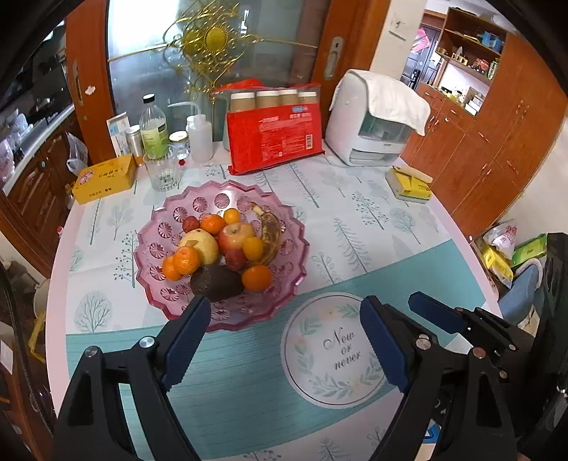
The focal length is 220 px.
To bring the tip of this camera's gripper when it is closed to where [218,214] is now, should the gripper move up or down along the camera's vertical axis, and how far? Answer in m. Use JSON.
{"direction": "up", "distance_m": 0.084}

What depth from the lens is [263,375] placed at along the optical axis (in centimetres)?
27.8

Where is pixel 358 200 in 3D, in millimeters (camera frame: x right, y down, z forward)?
(196, -102, 536)

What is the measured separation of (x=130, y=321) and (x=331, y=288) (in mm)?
361

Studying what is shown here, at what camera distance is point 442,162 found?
1.54m

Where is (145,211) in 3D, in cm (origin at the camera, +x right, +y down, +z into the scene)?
(-30.3, -6.3, 41.1)

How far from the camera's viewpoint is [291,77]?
54.4cm

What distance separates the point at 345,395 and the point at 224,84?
767 millimetres

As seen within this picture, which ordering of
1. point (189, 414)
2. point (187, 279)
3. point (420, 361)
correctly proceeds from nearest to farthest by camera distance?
1. point (420, 361)
2. point (189, 414)
3. point (187, 279)

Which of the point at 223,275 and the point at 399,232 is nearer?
the point at 223,275

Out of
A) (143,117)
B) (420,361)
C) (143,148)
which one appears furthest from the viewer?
(143,148)

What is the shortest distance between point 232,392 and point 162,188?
0.45 metres

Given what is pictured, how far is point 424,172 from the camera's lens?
177.8 cm

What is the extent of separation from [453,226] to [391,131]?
1.219ft

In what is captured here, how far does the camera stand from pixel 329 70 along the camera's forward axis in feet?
1.70

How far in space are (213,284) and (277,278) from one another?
0.328 ft

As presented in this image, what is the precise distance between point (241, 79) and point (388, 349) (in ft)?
2.22

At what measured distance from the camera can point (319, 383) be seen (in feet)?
0.92

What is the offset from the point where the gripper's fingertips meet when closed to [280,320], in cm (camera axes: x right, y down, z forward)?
(-0.2, 9.4, 20.3)

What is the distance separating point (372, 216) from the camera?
51.0 centimetres

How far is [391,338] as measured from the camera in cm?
7.7

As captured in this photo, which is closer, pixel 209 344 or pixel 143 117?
pixel 209 344

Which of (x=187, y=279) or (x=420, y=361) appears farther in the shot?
(x=187, y=279)

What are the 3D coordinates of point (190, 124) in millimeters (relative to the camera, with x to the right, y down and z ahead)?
(-235, -295, 464)

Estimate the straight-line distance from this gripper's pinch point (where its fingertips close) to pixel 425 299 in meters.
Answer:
0.12

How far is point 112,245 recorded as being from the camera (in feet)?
1.15

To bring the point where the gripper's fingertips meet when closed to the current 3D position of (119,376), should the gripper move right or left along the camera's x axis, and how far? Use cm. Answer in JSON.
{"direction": "left", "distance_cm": 6.5}
